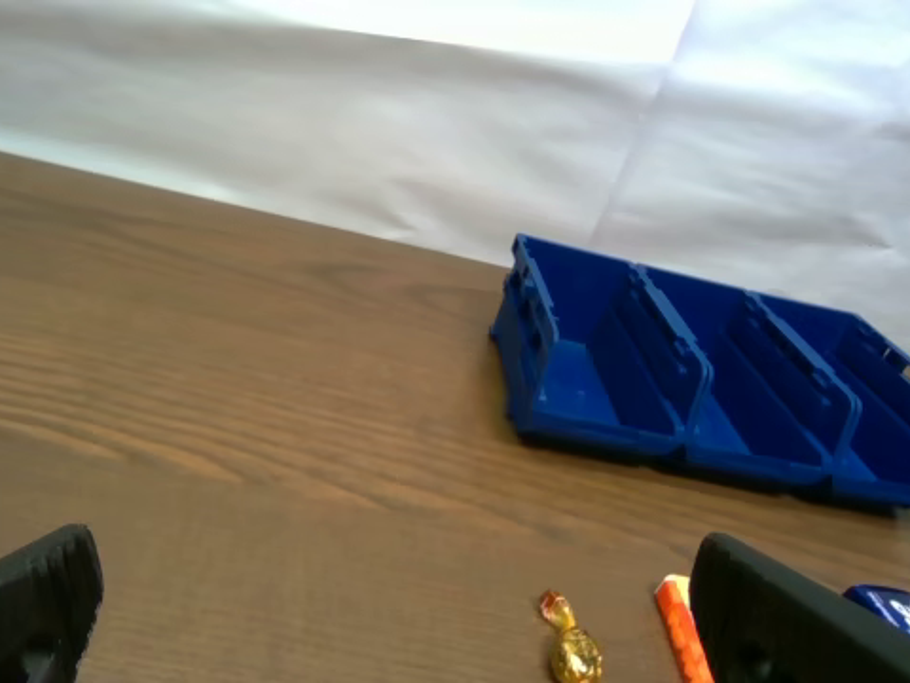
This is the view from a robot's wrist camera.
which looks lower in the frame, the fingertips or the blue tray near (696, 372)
The fingertips.
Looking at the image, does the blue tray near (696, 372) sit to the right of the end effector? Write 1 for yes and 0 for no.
1
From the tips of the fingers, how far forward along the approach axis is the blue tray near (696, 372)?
25.8 centimetres.
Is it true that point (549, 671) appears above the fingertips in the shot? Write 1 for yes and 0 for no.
0.
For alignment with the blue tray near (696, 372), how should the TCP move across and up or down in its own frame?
Right: 17.0 centimetres, then down: 10.4 centimetres.
